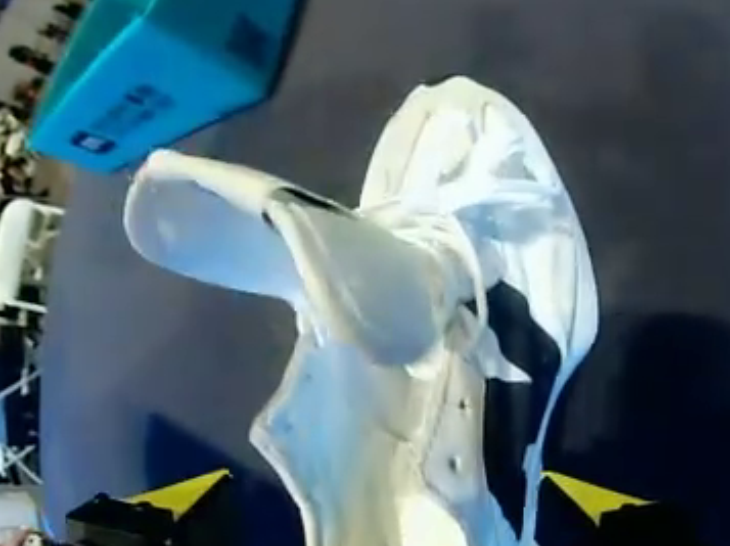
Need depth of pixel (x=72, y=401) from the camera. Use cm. 51.0
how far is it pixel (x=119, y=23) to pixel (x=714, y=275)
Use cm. 79.5
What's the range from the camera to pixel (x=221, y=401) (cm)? 31.3
